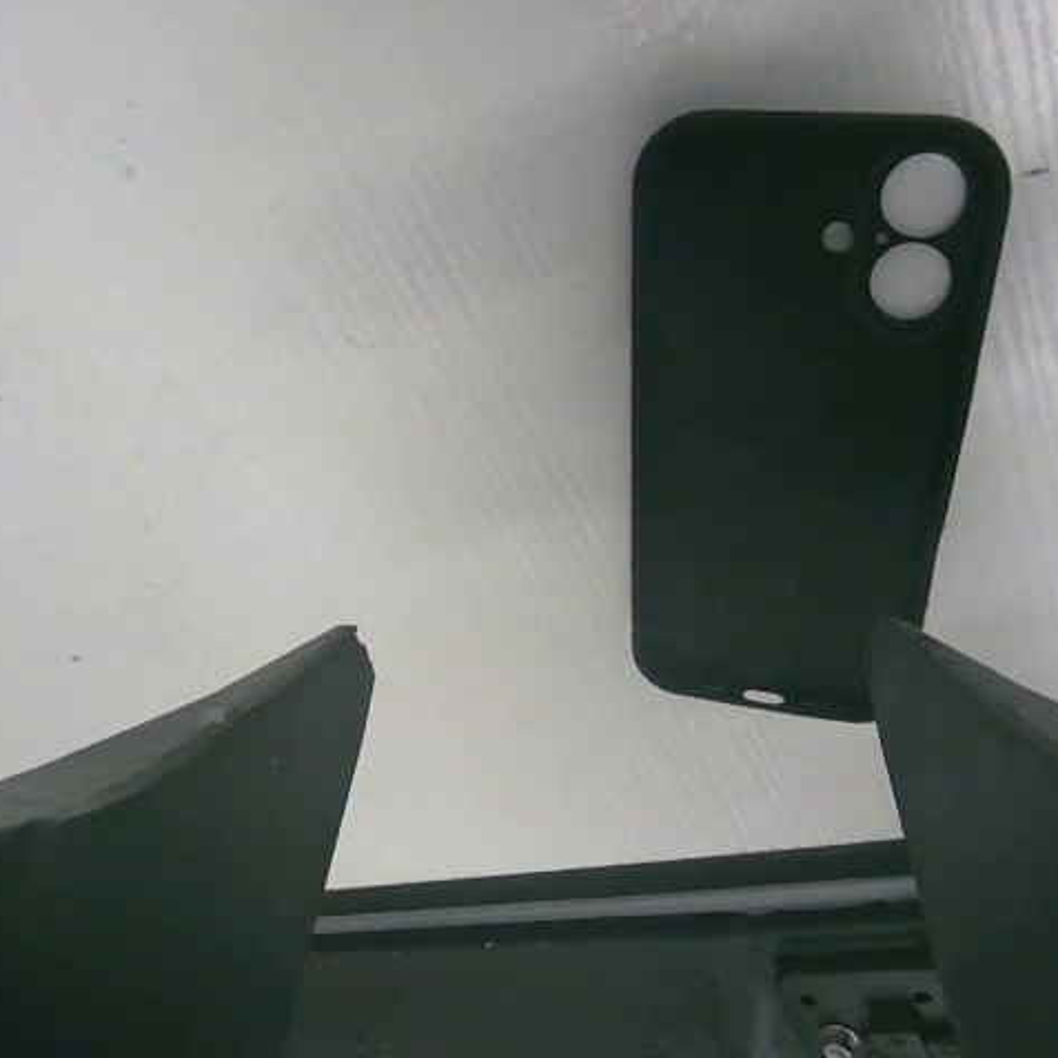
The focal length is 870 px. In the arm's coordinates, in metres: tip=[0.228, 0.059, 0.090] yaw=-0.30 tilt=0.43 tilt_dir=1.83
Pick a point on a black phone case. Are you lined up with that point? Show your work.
Black phone case: at (797, 415)
Spot straight below the gripper: (693, 459)
Gap right in the image ≈ 0.024 m
Gap up in the image ≈ 0.014 m
Image right, in the arm's axes = (cos(yaw), sin(yaw)) = (cos(-0.30), sin(-0.30)) = (0.955, -0.296)
Image up, in the arm's axes = (-sin(yaw), cos(yaw)) = (0.296, 0.955)
Move = gap right * image right + gap up * image up = 0.024 * (0.955, -0.296) + 0.014 * (0.296, 0.955) = (0.027, 0.006) m
New position = tip + move = (0.228, 0.059) + (0.027, 0.006) = (0.255, 0.065) m
Distance to move = sqrt(0.027^2 + 0.006^2) = 0.028 m
Lined up (within 0.02 m)? 0.028 >= 0.02, so no
